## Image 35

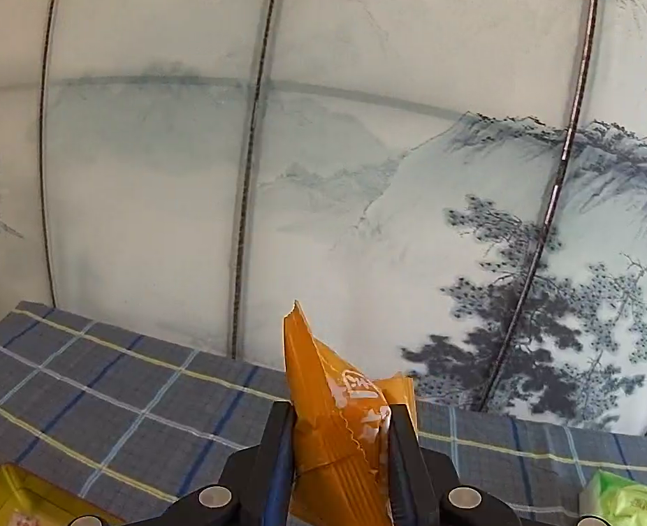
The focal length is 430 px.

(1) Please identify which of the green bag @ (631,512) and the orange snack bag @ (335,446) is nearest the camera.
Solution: Should be the orange snack bag.
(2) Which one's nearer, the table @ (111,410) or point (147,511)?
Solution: Going with point (147,511).
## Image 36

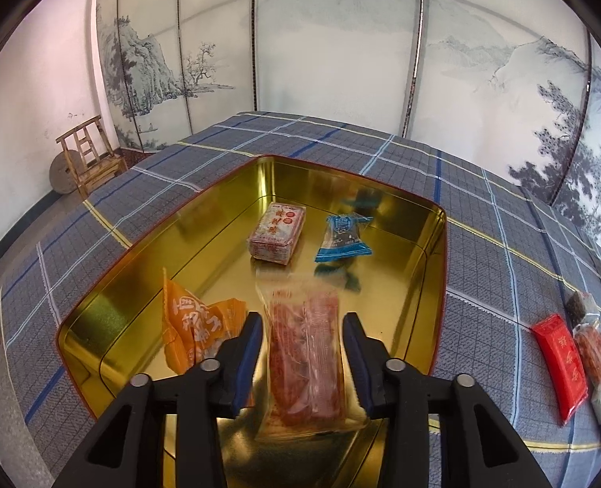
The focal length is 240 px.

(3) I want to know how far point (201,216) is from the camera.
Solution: 181 mm, roughly.
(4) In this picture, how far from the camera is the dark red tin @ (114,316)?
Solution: I'd say 124 mm.
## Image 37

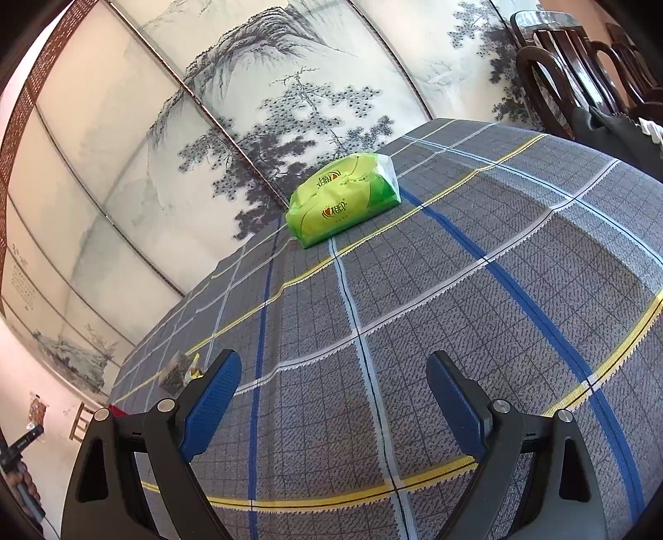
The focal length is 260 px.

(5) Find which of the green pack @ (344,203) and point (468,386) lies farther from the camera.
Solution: The green pack @ (344,203) is further away.
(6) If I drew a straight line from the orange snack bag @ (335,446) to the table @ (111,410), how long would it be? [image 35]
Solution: Around 519 mm.
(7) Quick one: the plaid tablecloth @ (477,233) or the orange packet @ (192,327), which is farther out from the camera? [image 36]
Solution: The plaid tablecloth.
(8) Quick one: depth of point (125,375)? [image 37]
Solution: It's roughly 565 mm from the lens.
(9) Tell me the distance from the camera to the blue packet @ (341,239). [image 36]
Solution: It's 184 mm away.
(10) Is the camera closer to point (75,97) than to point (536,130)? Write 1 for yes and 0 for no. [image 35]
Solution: 0
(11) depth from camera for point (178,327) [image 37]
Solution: Point (178,327) sits about 470 mm away.
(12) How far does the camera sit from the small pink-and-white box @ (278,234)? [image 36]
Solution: Approximately 177 mm.
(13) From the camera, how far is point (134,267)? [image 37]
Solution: Estimated at 707 mm.
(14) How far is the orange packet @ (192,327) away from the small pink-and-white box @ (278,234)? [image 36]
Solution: The distance is about 92 mm.
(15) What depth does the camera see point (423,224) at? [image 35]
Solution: It's 676 mm away.
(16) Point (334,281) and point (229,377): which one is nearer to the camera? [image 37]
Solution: Point (229,377) is closest.
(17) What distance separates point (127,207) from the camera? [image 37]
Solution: 587 mm.
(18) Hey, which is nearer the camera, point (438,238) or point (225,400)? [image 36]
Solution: That's point (225,400).
